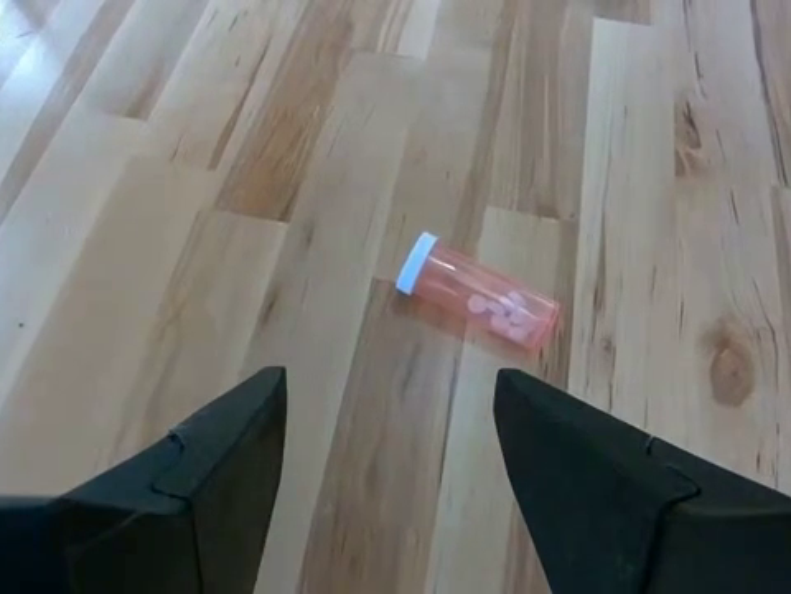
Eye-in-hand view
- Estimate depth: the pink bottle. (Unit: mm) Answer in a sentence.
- From the lens, the pink bottle is about 221 mm away.
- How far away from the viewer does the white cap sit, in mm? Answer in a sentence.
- Seen from the camera, the white cap lies at a depth of 213 mm.
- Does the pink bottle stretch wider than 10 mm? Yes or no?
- Yes
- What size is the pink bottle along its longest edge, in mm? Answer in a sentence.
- The physical length of the pink bottle comes to roughly 64 mm.
